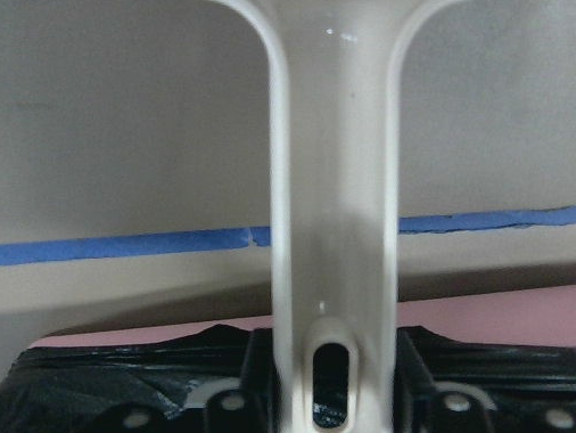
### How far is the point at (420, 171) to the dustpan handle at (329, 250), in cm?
8.5 cm

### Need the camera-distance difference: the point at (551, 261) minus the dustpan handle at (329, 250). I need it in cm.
9.0 cm

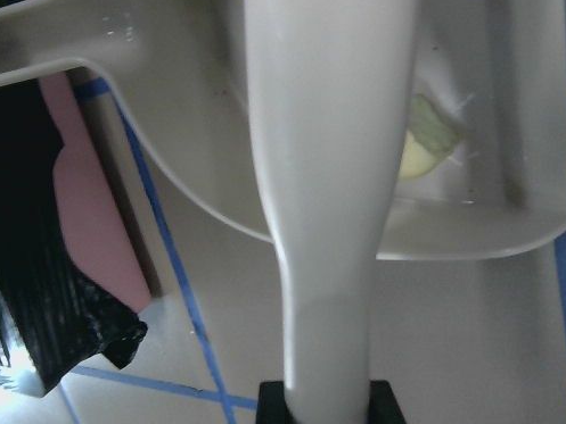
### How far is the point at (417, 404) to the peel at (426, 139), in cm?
15.0 cm

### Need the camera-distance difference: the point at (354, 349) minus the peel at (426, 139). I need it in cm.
-8.0 cm

